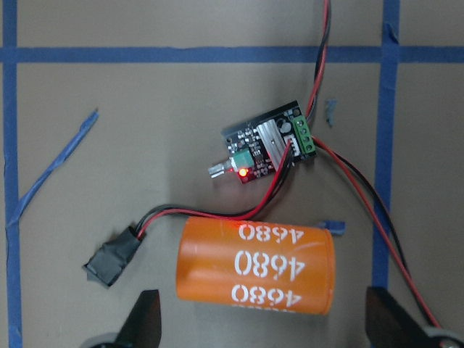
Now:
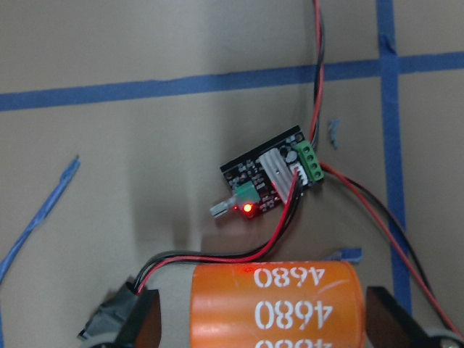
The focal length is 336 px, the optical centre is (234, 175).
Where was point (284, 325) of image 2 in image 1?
[259, 274]
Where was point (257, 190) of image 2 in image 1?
[253, 156]
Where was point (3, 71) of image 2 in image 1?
[39, 27]
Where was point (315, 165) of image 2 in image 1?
[307, 139]
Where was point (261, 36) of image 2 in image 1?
[272, 15]
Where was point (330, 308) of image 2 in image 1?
[302, 264]
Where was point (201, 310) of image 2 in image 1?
[188, 252]
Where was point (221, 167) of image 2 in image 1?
[222, 132]
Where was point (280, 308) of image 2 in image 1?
[258, 258]
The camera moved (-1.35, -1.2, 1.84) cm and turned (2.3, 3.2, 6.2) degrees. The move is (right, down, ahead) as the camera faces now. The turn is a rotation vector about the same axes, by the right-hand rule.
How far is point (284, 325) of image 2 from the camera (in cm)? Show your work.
In image 1: (259, 274)
Lens distortion: small
Corrected for the turn = (259, 274) rotated by (-2.3, -3.2, -6.2) degrees = (252, 286)
Parallax in y = 286 - 325 = -39 px
Pixels from centre = 286 - 175 = 111 px
Depth = (focal length * move down - pixels from centre * move ahead) / parallax = (336 * (-1.2) - 111 * 1.84) / (-39) = (-403.2 - 204.24) / (-39) = -607.44 / (-39) = 15.6 cm
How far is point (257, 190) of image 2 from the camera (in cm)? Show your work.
In image 1: (253, 156)
Lens distortion: small
Corrected for the turn = (253, 156) rotated by (-2.3, -3.2, -6.2) degrees = (233, 169)
Parallax in x = 233 - 257 = -24 px
Pixels from centre = 233 - 234 = -1 px
Depth = (focal length * move right - pixels from centre * move ahead) / parallax = (336 * (-1.35) - (-1) * 1.84) / (-24) = (-453.6 - (-1.84)) / (-24) = -451.76 / (-24) = 18.8 cm
